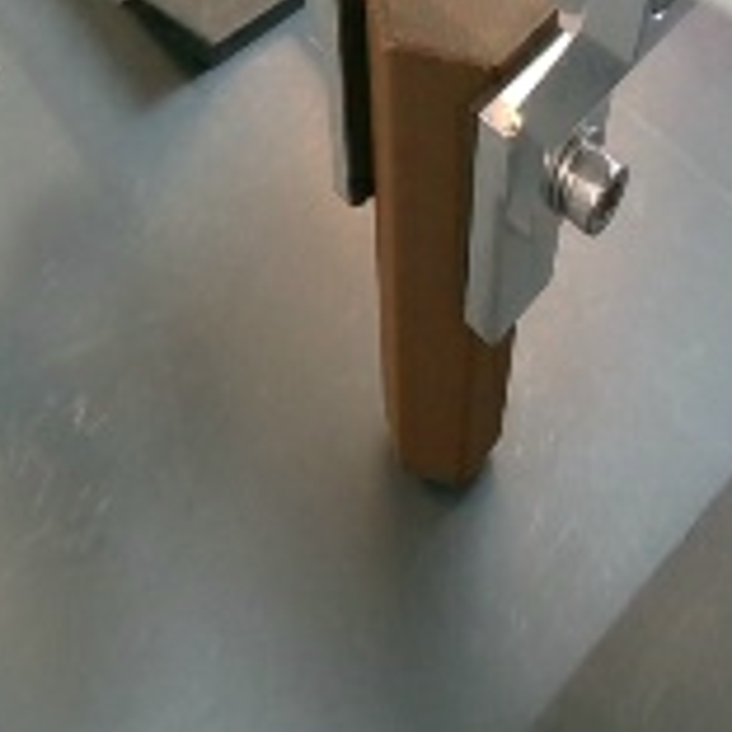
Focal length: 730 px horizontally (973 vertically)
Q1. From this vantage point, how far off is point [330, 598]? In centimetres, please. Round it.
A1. 19

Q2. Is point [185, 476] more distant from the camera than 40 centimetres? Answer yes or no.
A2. No.

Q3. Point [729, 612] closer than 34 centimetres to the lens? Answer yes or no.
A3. Yes.

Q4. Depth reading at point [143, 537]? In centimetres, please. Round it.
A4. 20

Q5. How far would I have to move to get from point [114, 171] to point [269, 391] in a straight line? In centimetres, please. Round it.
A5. 9

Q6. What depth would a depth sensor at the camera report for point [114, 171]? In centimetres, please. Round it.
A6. 26

